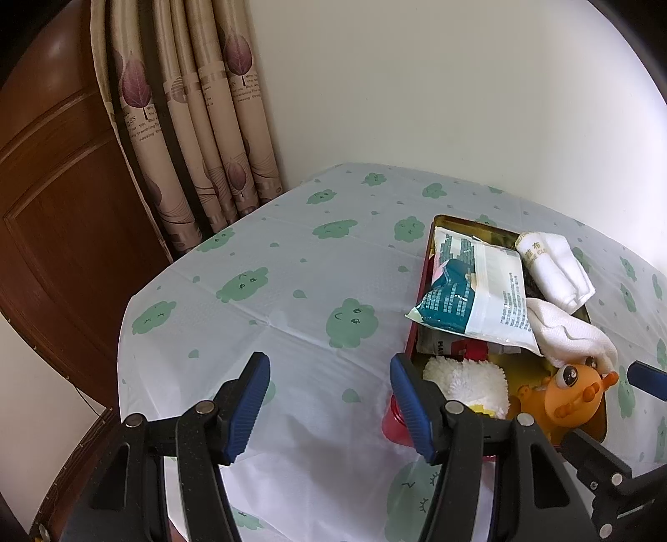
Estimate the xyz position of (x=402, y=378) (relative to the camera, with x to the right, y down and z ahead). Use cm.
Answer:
(3.1, 3.8, 10.0)

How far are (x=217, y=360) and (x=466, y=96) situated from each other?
58.8 centimetres

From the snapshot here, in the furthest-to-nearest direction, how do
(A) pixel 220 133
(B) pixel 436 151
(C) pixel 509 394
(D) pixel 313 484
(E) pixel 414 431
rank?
(A) pixel 220 133, (B) pixel 436 151, (C) pixel 509 394, (D) pixel 313 484, (E) pixel 414 431

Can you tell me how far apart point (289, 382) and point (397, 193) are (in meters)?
0.389

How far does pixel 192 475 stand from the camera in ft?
0.142

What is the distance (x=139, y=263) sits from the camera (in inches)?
22.49

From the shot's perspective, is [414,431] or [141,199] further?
[141,199]

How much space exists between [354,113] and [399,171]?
0.186 meters

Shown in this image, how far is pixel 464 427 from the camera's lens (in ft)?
0.209

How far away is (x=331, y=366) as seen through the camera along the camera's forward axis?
0.650 ft

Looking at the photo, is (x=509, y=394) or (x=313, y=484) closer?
(x=313, y=484)

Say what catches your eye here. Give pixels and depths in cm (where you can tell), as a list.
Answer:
- gold metal tray [455, 223]: 26.5 cm
- wipes packet [480, 292]: 14.6 cm
- wooden door [54, 200]
- white knit cloth [571, 329]
- rolled white towel [555, 271]
- orange plush toy [571, 396]

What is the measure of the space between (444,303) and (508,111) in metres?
0.464

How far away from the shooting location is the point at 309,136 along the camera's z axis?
62.7cm

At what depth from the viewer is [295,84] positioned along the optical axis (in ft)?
1.736

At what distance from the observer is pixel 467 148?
0.417 meters

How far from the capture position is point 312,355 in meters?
0.207

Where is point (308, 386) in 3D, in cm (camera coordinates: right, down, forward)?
(-1.6, 7.5, 18.3)
